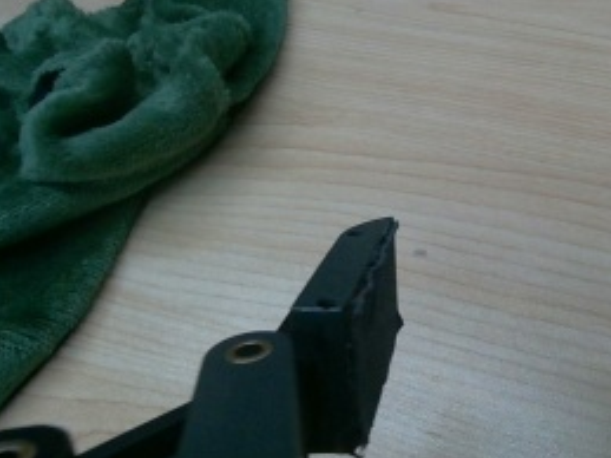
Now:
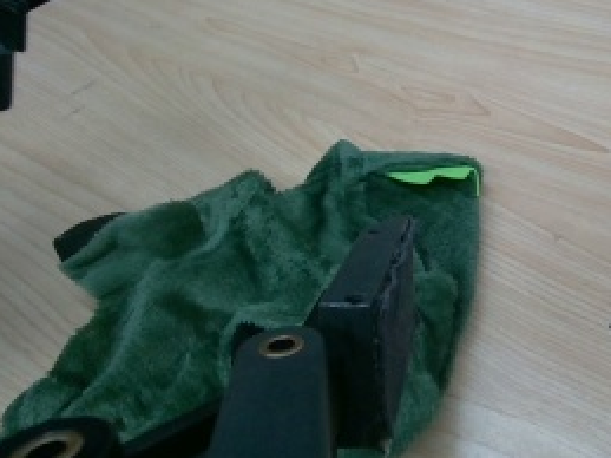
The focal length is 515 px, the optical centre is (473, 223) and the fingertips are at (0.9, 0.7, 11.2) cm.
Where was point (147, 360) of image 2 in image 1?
out of view
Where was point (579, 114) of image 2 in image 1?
out of view
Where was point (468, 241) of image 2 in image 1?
[268, 7]
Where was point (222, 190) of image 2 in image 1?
[27, 13]
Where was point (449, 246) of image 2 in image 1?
[248, 11]
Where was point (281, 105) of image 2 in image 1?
out of view
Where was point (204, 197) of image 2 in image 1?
[10, 26]
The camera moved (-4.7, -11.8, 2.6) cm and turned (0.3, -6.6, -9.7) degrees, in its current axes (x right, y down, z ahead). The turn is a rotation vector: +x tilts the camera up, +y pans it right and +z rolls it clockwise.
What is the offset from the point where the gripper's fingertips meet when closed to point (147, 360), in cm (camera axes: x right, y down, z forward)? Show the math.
Same point in image 1: out of view, so can't triangulate
Estimated depth ~ 18.8 cm
Right of the camera = (x - centre x) * depth / focal length = (147 - 473) * 18.8 / 515 = -11.9 cm
Down from the camera = (y - centre y) * depth / focal length = (360 - 223) * 18.8 / 515 = 5.0 cm
Offset = (right, down, depth) - fingertips = (-11.9, 5.0, 18.8) - (0.9, 0.7, 11.2) = (-12.8, 4.3, 7.6) cm
Is that point where the fingertips would close? no
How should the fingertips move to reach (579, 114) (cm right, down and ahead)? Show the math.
Same point in image 1: out of view, so can't triangulate
Estimated depth ~ 28.8 cm
Right of the camera = (x - centre x) * depth / focal length = (579 - 473) * 28.8 / 515 = 5.9 cm
Down from the camera = (y - centre y) * depth / focal length = (114 - 223) * 28.8 / 515 = -6.1 cm
Offset = (right, down, depth) - fingertips = (5.9, -6.1, 28.8) - (0.9, 0.7, 11.2) = (5.0, -6.8, 17.6) cm
Is that point where the fingertips would close? no
